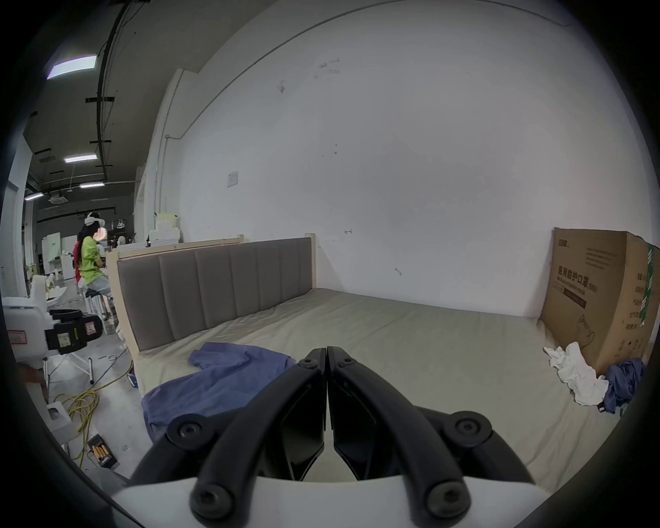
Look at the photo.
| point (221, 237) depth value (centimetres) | 213.0 |
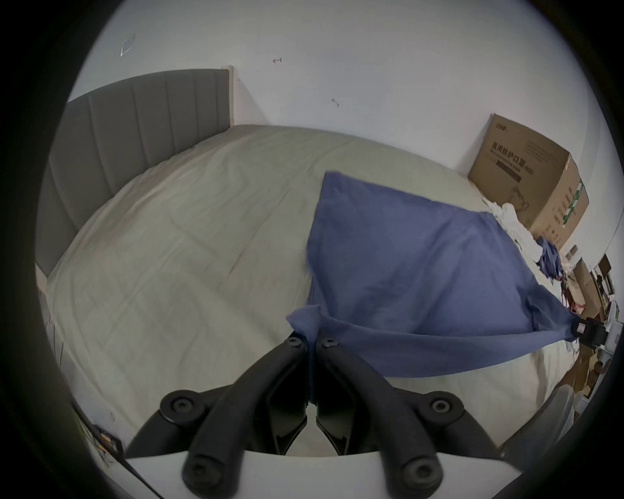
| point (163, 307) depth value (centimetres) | 16.6 |
